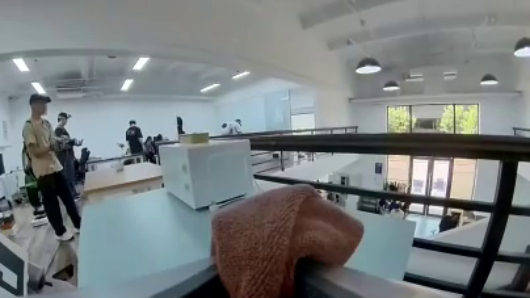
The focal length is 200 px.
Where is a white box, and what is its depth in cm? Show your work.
Pixel: (207, 173)
Opposite edges: (204, 144), (208, 206)
Apparent size = √((208 − 204)² + (206 − 144)²) = 62 px
Physical size ≈ 24.7 cm
Depth = focal length × physical size / apparent size = 200 × 24.7 / 62 = 79.7 cm
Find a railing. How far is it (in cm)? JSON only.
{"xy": [408, 143], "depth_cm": 58.8}
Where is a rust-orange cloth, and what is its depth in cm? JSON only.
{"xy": [260, 236], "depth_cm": 8.4}
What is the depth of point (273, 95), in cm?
591.6
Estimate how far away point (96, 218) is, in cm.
69.9
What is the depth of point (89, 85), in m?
4.642
